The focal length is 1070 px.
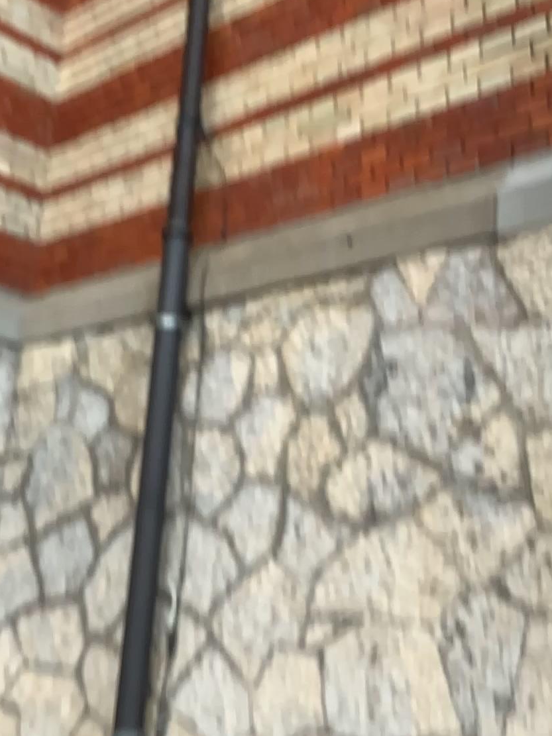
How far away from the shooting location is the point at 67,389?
4.86 meters

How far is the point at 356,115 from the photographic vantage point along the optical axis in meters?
4.14

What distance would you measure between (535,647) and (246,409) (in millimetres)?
1450

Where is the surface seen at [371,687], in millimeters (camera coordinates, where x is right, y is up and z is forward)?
(301, -1006, 3375)

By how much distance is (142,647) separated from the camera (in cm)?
408

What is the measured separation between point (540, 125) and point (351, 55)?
977mm

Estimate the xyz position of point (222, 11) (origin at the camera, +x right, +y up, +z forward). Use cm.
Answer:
(-24, 160, 480)

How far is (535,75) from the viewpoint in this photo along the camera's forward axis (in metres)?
3.63

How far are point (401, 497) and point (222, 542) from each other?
2.64 feet

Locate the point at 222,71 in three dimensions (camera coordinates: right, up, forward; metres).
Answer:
(-0.24, 1.31, 4.70)

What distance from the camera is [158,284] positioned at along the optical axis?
458 cm

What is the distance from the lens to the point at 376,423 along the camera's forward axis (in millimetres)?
3622

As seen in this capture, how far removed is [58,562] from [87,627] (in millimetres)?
362

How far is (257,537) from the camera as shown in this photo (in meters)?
3.85

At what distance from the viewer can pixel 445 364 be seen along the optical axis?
3489mm

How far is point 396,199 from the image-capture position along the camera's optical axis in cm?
385
